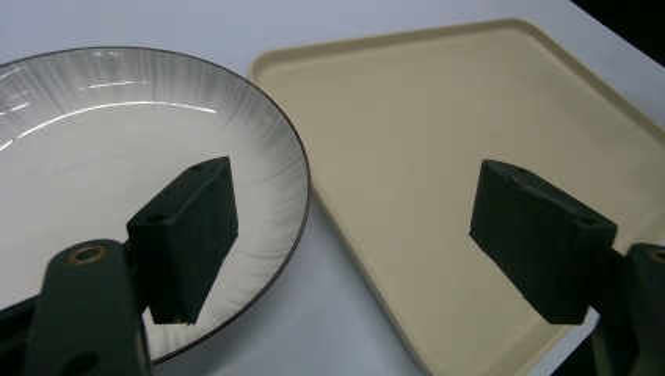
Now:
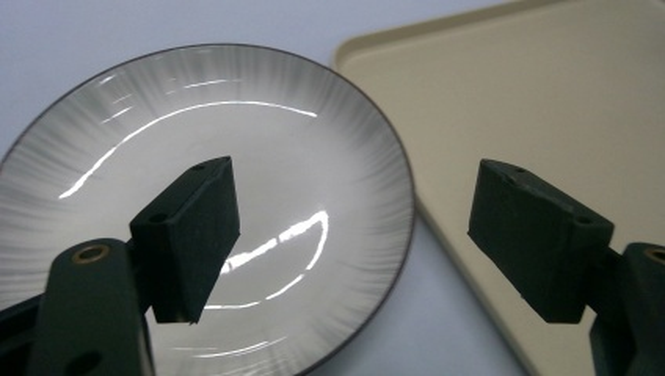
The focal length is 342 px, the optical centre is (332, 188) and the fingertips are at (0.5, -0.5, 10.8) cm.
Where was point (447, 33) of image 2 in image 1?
[360, 54]
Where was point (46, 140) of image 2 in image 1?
out of view
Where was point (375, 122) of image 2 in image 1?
[282, 127]
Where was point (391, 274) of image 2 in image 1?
[281, 260]
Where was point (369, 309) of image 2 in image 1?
[259, 289]
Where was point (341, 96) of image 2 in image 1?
[252, 102]
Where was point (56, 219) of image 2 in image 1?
out of view
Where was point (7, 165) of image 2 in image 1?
out of view
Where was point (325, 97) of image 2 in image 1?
[238, 103]
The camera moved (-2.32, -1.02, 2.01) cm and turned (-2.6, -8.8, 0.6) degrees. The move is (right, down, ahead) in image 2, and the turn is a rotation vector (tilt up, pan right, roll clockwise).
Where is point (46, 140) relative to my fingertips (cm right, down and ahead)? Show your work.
Match in image 1: out of view, so can't triangulate
Depth ≈ 15.9 cm
Right of the camera ≈ -13.5 cm
Down from the camera ≈ -2.3 cm
Offset = (right, down, depth) - fingertips = (-13.5, -2.3, 15.9) - (0.5, -0.5, 10.8) = (-14.0, -1.8, 5.1) cm
Between the fingers? no
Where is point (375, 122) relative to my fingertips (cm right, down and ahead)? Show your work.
Match in image 1: (282, 127)
Lens distortion: small
With the camera's turn undone = (282, 127) rotated by (2.6, 8.8, -0.6) degrees = (334, 112)
Parallax in x = 334 - 375 = -41 px
Pixels from centre = 334 - 332 = 2 px
Depth = (focal length · move right - pixels from centre · move ahead) / parallax = (342 · (-2.32) - 2 · 2.01) / (-41) = (-793.44 - 4.02) / (-41) = -797.46 / (-41) = 19.5 cm
Right of the camera = (x - centre x) · depth / focal length = (375 - 332) · 19.5 / 342 = 2.5 cm
Down from the camera = (y - centre y) · depth / focal length = (122 - 188) · 19.5 / 342 = -3.8 cm
Offset = (right, down, depth) - fingertips = (2.5, -3.8, 19.5) - (0.5, -0.5, 10.8) = (2.0, -3.3, 8.7) cm
Between the fingers? no
